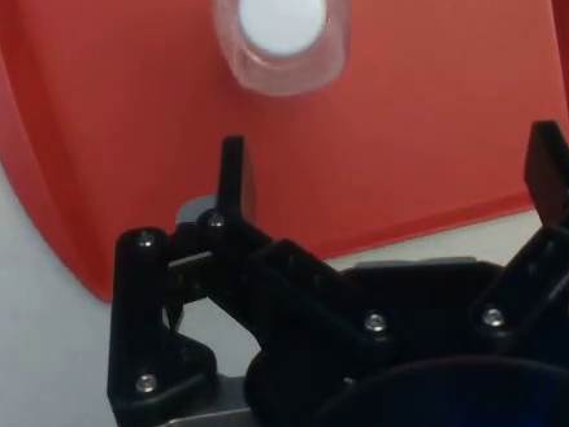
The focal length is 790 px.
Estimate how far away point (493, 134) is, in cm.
52.1
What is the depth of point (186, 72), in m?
0.508
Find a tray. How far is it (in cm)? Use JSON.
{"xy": [487, 35], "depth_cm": 50.4}
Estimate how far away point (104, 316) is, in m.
0.557
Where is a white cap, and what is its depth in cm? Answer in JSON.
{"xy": [282, 3], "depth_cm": 28.8}
